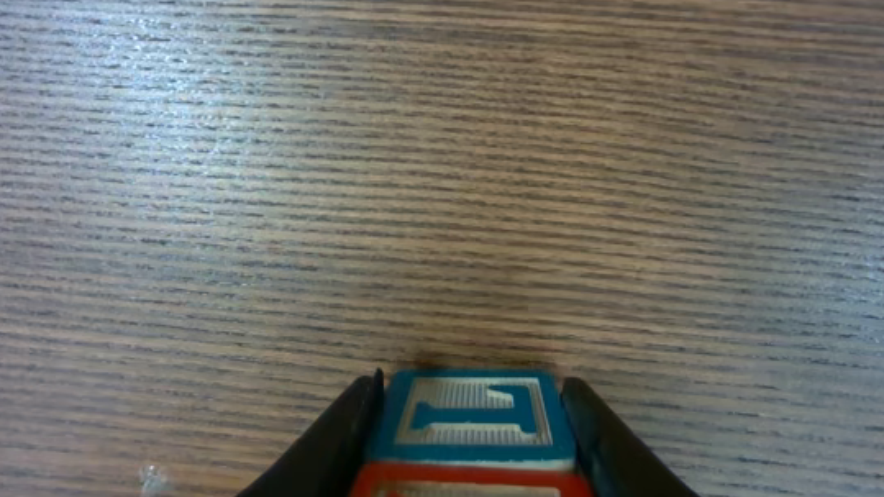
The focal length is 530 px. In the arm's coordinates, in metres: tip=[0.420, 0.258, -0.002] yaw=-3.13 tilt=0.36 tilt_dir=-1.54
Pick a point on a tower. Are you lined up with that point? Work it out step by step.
Tower: pixel (468, 409)
Where the gripper would land: (469, 402)
Gap right in the picture ~ -0.001 m
Gap up in the picture ~ 0.003 m
Picture right, in the arm's axes = (cos(yaw), sin(yaw)) = (cos(-3.13), sin(-3.13)) = (-1.000, -0.012)
Picture up, in the arm's axes = (-sin(yaw), cos(yaw)) = (0.012, -1.000)
Move = gap right * picture right + gap up * picture up = -0.001 * (-1.000, -0.012) + 0.003 * (0.012, -1.000) = (0.001, -0.003) m
Goal = tip + move = (0.420, 0.258) + (0.001, -0.003) = (0.421, 0.255) m
Distance to move = sqrt(0.001**2 + (-0.003)**2) = 0.003 m
Lined up (within 0.02 m)? 0.003 < 0.02, so yes
